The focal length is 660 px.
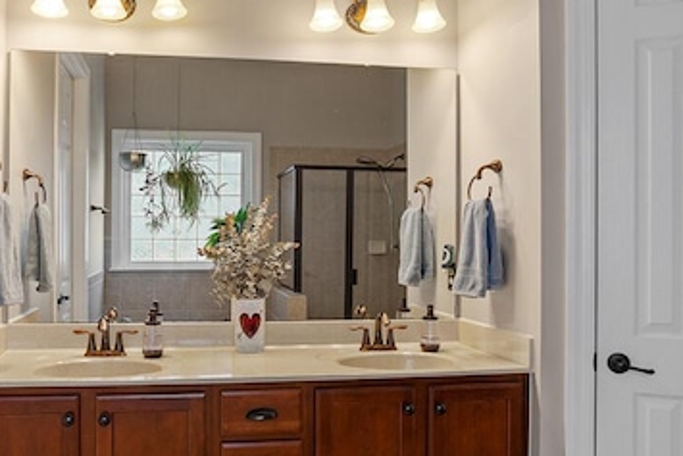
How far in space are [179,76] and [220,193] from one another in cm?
53

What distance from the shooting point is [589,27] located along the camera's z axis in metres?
2.29

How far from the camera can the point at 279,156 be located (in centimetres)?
287

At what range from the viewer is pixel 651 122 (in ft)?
7.40

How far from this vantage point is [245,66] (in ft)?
9.27

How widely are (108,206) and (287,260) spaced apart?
804 mm

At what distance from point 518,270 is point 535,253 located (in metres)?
0.15

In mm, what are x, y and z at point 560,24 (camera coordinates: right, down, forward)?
(732, -690, 2344)

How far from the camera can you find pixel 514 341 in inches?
97.5

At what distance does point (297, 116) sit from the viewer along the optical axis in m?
2.90

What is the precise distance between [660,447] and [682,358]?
0.96 ft

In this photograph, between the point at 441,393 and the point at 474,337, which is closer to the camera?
the point at 441,393

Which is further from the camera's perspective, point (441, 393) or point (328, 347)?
point (328, 347)

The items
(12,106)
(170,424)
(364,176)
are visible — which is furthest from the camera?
(364,176)

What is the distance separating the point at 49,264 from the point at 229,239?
2.43 feet

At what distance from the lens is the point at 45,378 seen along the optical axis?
202 centimetres

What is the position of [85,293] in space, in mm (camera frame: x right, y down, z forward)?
(-1076, 274, 2640)

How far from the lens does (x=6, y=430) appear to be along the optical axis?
1.95m

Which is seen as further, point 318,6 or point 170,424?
point 318,6

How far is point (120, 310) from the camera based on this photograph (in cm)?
267

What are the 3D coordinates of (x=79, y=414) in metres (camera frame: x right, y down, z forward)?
(-0.84, 0.60, 2.00)

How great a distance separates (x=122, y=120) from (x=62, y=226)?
52 centimetres

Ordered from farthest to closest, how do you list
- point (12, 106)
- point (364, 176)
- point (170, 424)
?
1. point (364, 176)
2. point (12, 106)
3. point (170, 424)
